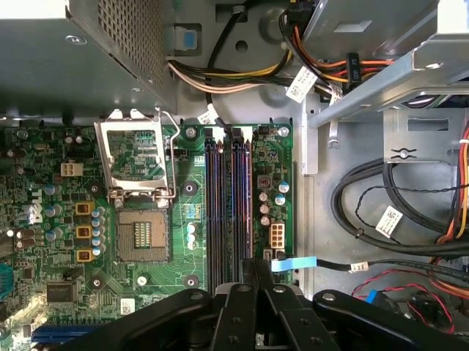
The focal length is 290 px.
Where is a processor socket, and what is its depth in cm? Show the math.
Pixel: (139, 234)
Edge pixels: (117, 235), (168, 235)
Span in pixels = 168 − 117 = 51 px
Physical span ≈ 4.1 cm
Distance = focal length × physical span ÷ span in pixels = 290 × 4.1 ÷ 51 = 23.3 cm
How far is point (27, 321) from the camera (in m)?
0.231
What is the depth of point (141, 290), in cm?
23.0
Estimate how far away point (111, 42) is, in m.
0.112
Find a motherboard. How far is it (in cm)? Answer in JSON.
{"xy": [58, 219], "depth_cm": 22.9}
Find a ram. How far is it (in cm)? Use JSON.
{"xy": [243, 213], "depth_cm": 22.2}
